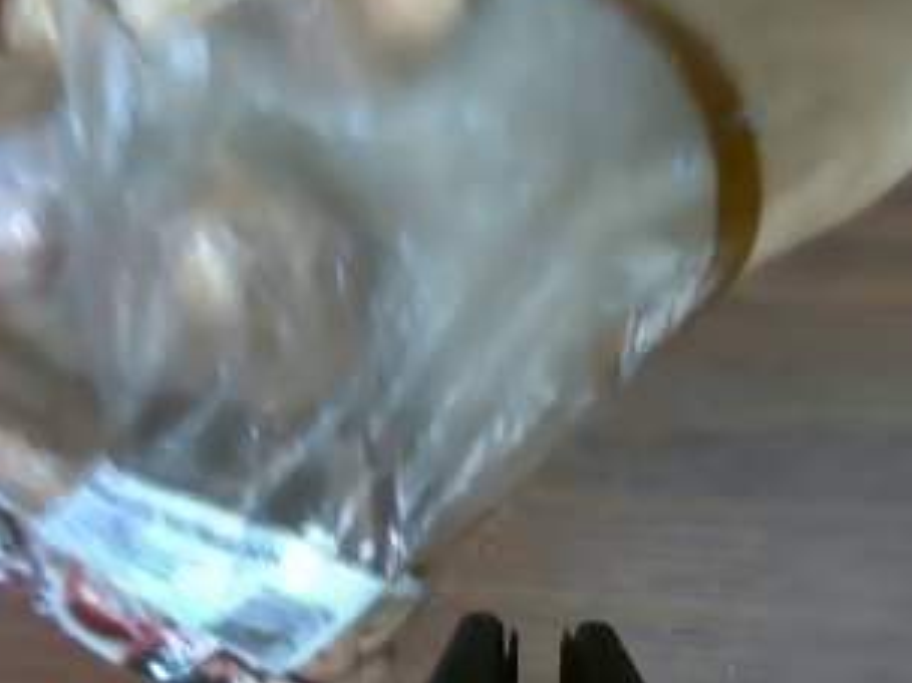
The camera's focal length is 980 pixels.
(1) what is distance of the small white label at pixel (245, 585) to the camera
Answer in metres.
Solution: About 0.157 metres
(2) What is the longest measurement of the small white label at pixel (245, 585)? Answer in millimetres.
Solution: About 48 millimetres
